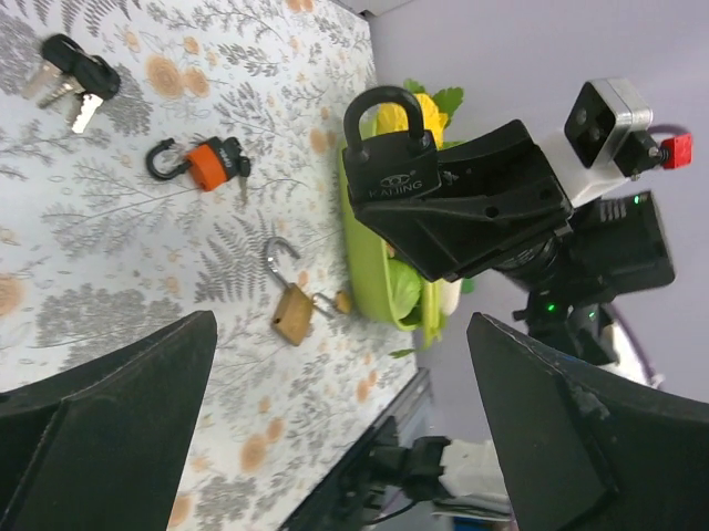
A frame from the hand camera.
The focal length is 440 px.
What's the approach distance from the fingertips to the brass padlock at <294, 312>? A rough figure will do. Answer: Around 23 cm forward.
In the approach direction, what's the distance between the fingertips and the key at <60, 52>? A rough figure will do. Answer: Roughly 26 cm.
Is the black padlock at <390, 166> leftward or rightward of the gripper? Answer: Easy: right.
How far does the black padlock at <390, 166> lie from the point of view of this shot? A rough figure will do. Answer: Maybe 24 cm.
